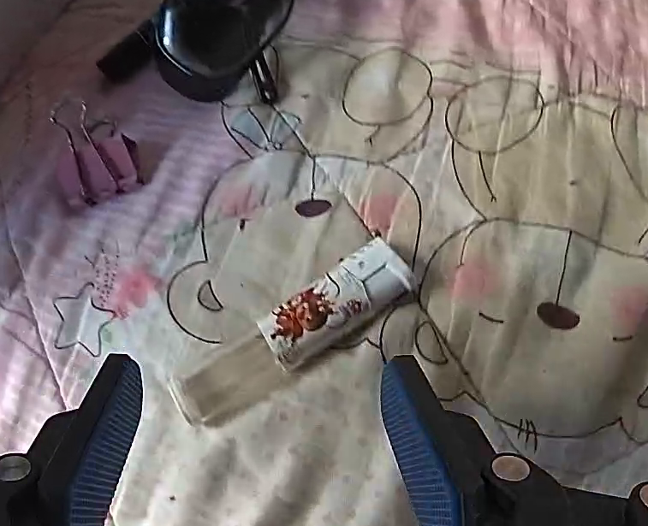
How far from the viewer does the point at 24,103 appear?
217 millimetres

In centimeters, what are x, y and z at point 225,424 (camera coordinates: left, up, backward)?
(2.9, -5.0, -15.3)

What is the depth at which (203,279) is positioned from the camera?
0.171m

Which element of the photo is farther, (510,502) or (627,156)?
(627,156)

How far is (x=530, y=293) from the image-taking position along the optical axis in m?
0.154

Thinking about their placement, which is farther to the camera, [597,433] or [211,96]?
[211,96]

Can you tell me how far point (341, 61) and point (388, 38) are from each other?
22mm

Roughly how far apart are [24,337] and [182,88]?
0.117m

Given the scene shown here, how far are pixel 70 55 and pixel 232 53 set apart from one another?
9.4 centimetres

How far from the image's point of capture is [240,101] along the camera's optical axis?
0.195 metres

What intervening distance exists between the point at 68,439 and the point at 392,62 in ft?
0.555

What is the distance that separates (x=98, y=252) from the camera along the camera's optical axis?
0.596 ft

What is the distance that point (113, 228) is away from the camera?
184mm

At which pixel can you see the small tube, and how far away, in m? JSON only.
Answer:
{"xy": [304, 333], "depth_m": 0.154}

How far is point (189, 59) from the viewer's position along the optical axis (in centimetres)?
19.3

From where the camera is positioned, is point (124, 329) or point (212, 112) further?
point (212, 112)

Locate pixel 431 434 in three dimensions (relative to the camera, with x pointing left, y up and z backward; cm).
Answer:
(-2.0, -3.2, -9.3)

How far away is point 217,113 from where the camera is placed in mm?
195
